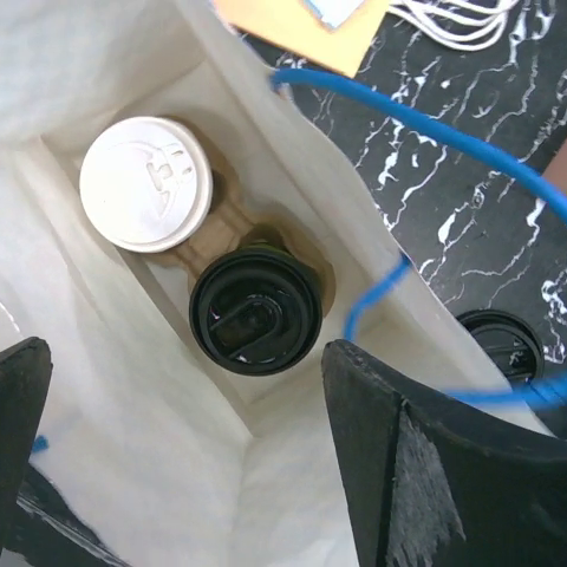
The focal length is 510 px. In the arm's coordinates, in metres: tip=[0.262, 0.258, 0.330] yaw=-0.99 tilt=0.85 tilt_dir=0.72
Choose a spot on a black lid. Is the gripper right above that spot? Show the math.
Black lid: pixel (255, 315)
Where the gripper would land: (238, 305)
Gap right in the image: about 0.011 m
Gap up in the image: about -0.007 m
Image right, in the arm's axes = (cos(yaw), sin(yaw)) = (cos(-0.99), sin(-0.99)) = (0.549, -0.836)
Image up, in the arm's axes = (-sin(yaw), cos(yaw)) = (0.836, 0.549)
Move = gap right * image right + gap up * image up = 0.011 * (0.549, -0.836) + (-0.007) * (0.836, 0.549) = (0.000, -0.013) m
New position = tip + move = (0.262, 0.258) + (0.000, -0.013) = (0.262, 0.245) m
Length of the move = sqrt(0.000^2 + (-0.013)^2) = 0.013 m
Lined up (within 0.02 m)? 0.013 < 0.02, so yes
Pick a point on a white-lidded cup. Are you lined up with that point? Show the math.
White-lidded cup: pixel (144, 168)
Where the gripper would land: (238, 305)
Gap right in the image: about -0.063 m
Gap up in the image: about 0.090 m
Image right, in the arm's axes = (cos(yaw), sin(yaw)) = (cos(-0.99), sin(-0.99)) = (0.549, -0.836)
Image up, in the arm's axes = (-sin(yaw), cos(yaw)) = (0.836, 0.549)
Move = gap right * image right + gap up * image up = -0.063 * (0.549, -0.836) + 0.090 * (0.836, 0.549) = (0.041, 0.102) m
New position = tip + move = (0.262, 0.258) + (0.041, 0.102) = (0.303, 0.360) m
Length of the move = sqrt(0.041^2 + 0.102^2) = 0.110 m
Lined up (within 0.02 m)? 0.110 >= 0.02, so no
